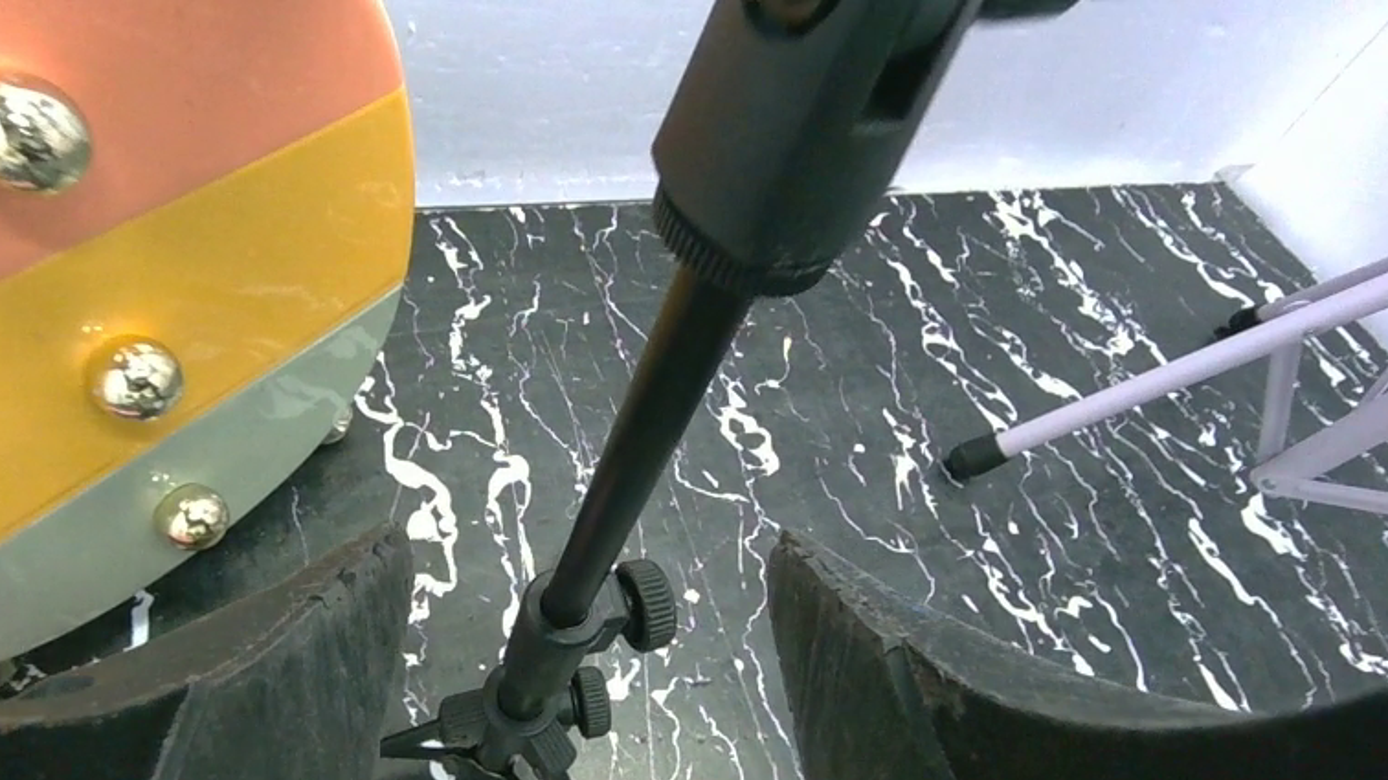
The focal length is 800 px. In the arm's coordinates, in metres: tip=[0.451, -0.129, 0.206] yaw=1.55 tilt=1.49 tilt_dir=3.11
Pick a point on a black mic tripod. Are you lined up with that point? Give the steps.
Black mic tripod: pixel (812, 74)
Going straight down, the gripper lands at: (587, 542)
Offset right in the picture ≈ 0.000 m
Offset up in the picture ≈ -0.007 m, after correcting for the viewing angle (in raw pixels, the point is above the landing spot)
Picture right, in the arm's axes = (cos(yaw), sin(yaw)) = (cos(1.55), sin(1.55)) = (0.021, 1.000)
Picture up, in the arm's axes = (-sin(yaw), cos(yaw)) = (-1.000, 0.021)
Move = offset right · picture right + offset up · picture up = 0.000 · (0.021, 1.000) + (-0.007) · (-1.000, 0.021) = (0.007, 0.000) m
Goal = tip + move = (0.451, -0.129) + (0.007, 0.000) = (0.458, -0.129) m
Length of the move = √(0.007² + 0.000²) = 0.007 m
Lined up (within 0.02 m)? 0.007 < 0.02, so yes
